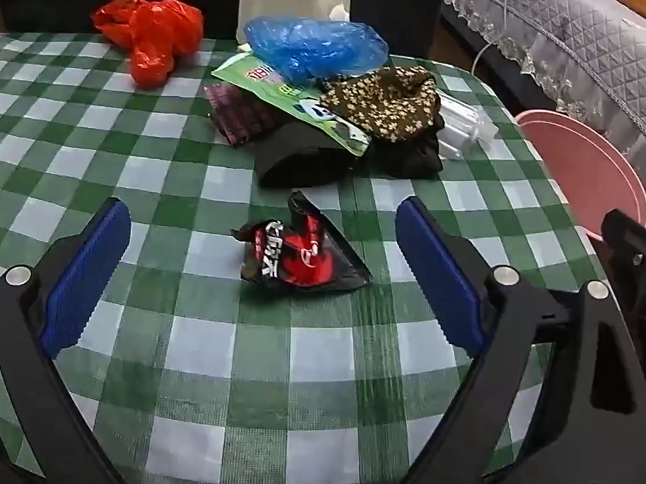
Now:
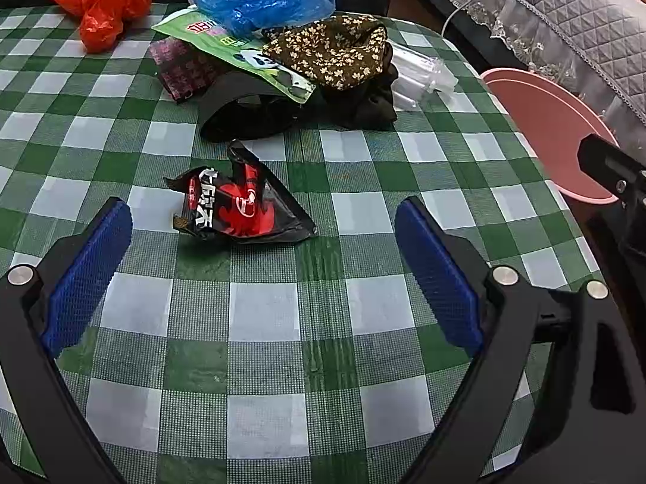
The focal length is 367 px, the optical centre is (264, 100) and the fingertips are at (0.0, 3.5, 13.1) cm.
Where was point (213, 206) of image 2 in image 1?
[279, 256]
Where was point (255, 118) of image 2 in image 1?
[310, 166]
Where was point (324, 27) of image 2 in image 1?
[379, 78]
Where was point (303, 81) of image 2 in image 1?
[359, 133]
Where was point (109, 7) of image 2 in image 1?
[161, 43]
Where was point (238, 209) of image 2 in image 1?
[302, 260]
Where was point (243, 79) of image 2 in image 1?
[303, 131]
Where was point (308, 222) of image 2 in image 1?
[363, 270]
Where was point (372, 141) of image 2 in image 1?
[419, 190]
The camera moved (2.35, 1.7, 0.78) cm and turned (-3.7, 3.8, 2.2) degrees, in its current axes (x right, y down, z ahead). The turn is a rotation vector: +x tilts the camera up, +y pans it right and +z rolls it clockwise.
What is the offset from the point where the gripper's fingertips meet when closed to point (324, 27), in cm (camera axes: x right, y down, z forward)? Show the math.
In image 1: (379, 78)
Lens distortion: too large to triangulate
Depth by eye ≈ 26.6 cm
Right of the camera ≈ 4.4 cm
Down from the camera ≈ -5.5 cm
Offset = (right, down, depth) − fingertips = (4.4, -5.5, 26.6) − (0.0, 3.5, 13.1) = (4.4, -9.0, 13.5) cm
Between the fingers? no
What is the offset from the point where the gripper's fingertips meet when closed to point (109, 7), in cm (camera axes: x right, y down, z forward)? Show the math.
In image 1: (161, 43)
Lens distortion: too large to triangulate
Depth by eye ≈ 31.1 cm
Right of the camera ≈ -14.4 cm
Down from the camera ≈ -8.7 cm
Offset = (right, down, depth) − fingertips = (-14.4, -8.7, 31.1) − (0.0, 3.5, 13.1) = (-14.4, -12.2, 18.0) cm
Between the fingers? no
